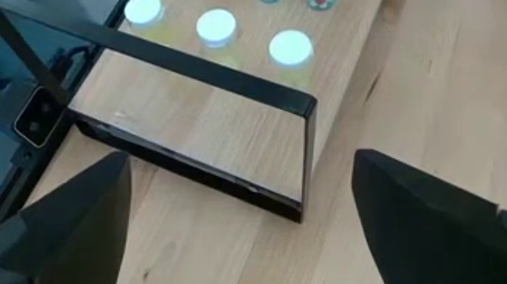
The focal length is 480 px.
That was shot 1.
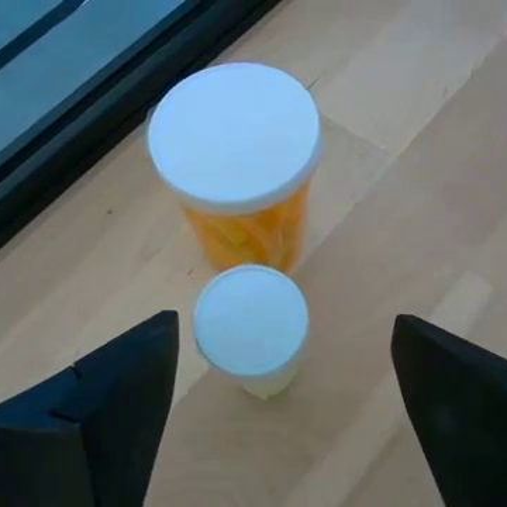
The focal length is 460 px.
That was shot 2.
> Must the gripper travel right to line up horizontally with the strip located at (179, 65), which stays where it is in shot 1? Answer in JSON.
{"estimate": false}
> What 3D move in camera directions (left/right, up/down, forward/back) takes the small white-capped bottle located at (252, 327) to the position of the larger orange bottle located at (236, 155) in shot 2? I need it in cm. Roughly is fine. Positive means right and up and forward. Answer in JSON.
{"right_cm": 0, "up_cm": 4, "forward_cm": 1}
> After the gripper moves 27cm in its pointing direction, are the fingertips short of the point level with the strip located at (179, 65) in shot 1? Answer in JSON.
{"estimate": false}
